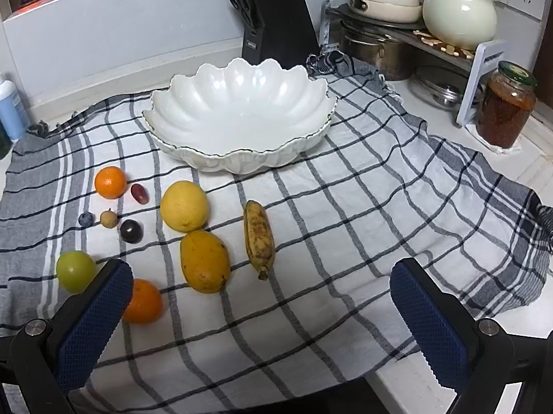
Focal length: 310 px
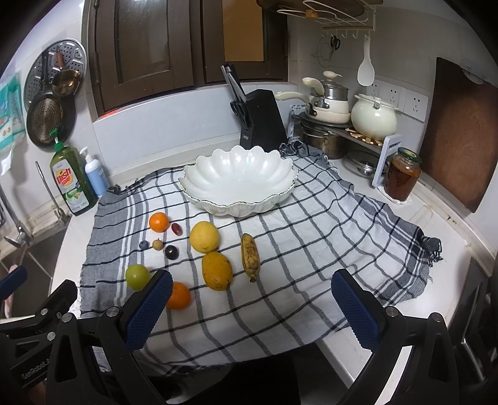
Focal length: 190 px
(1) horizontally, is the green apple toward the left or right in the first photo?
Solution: Left
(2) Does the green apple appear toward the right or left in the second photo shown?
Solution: Left
